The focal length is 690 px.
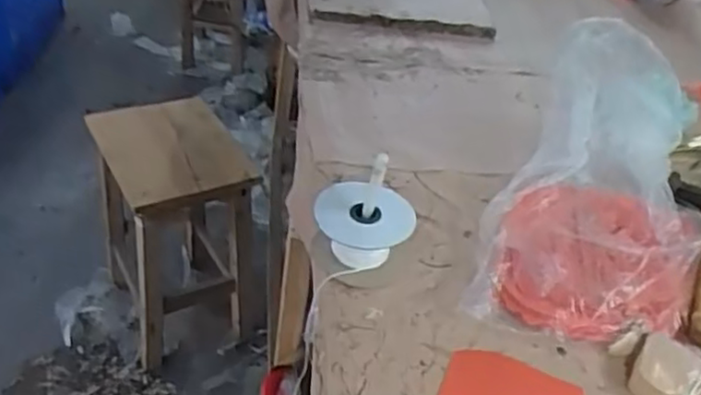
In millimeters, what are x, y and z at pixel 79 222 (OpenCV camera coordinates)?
(-702, 66, 1797)

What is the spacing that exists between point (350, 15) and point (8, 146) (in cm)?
118.9

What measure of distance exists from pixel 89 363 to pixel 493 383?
106.4 centimetres

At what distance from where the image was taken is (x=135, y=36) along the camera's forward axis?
8.184 feet

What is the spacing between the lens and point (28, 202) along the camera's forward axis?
1786 millimetres

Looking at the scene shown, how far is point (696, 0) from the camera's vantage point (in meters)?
1.275

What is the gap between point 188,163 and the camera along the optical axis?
3.952 ft

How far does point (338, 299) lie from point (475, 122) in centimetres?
40.2

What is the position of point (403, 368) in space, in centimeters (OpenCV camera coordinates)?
(4.3, 13.8, 55.8)

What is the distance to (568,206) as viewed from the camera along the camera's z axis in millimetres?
729

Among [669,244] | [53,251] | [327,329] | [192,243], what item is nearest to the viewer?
[327,329]

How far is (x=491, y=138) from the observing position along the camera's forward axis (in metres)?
0.887

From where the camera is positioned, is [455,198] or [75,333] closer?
[455,198]

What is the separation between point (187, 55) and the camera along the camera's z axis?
2369 millimetres

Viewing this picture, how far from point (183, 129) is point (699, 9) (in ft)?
3.171

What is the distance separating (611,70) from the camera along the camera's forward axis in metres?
0.726

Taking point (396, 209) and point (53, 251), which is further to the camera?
point (53, 251)

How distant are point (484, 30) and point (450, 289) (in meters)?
0.573

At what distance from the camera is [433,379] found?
0.554 meters

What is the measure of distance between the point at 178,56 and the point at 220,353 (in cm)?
133.3

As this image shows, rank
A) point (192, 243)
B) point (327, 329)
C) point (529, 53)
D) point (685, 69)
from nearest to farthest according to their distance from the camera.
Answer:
point (327, 329)
point (529, 53)
point (685, 69)
point (192, 243)

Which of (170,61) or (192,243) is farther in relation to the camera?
(170,61)

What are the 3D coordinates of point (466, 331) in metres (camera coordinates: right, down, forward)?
(0.099, 0.115, 0.594)
